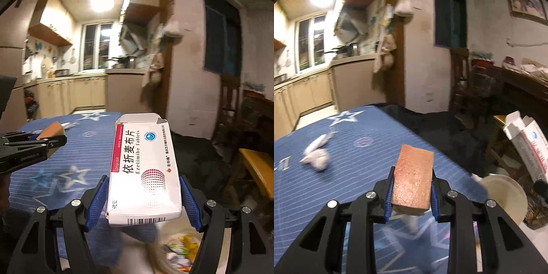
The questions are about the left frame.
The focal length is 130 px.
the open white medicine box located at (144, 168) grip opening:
0.062 m
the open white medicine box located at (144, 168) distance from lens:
0.119 m
